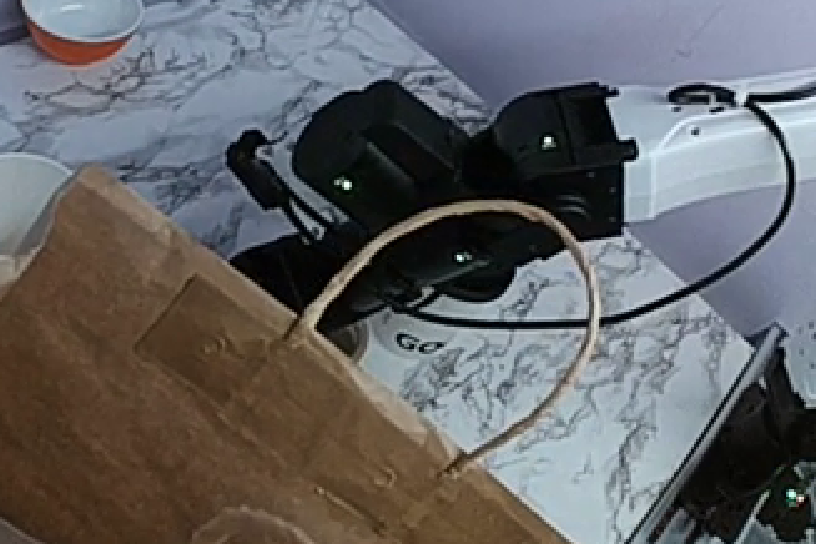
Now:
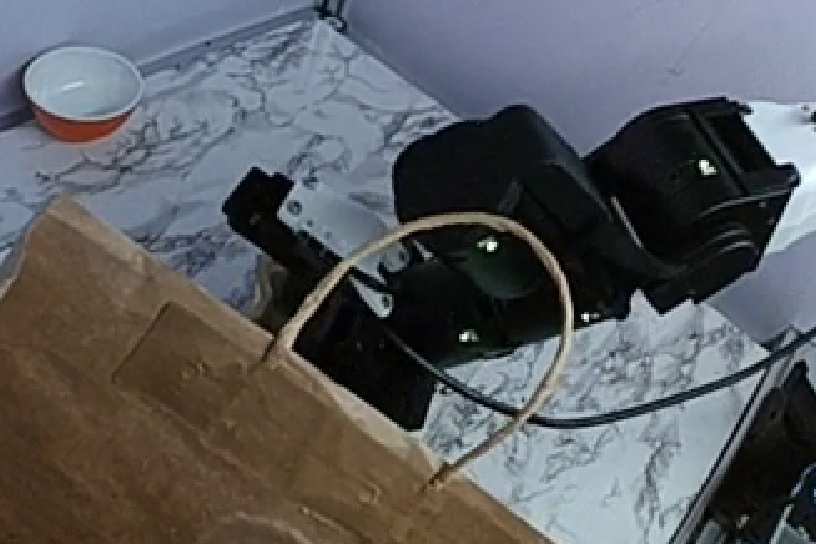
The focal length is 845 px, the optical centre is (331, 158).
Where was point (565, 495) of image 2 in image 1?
[536, 467]
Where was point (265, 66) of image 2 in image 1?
[268, 8]
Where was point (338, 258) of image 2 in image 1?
moved
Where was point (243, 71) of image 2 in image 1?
[245, 10]
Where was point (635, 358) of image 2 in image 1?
[617, 336]
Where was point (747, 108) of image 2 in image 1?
moved
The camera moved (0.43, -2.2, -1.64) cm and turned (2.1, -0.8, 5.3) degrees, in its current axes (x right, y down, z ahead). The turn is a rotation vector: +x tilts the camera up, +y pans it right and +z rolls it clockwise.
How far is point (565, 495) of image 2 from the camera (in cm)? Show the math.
Same point in image 1: (536, 467)
Lens distortion: too large to triangulate
Depth by eye ≈ 63.4 cm
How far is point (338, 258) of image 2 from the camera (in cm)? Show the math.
Same point in image 1: it moved, so can't triangulate
Depth by eye ≈ 40.0 cm
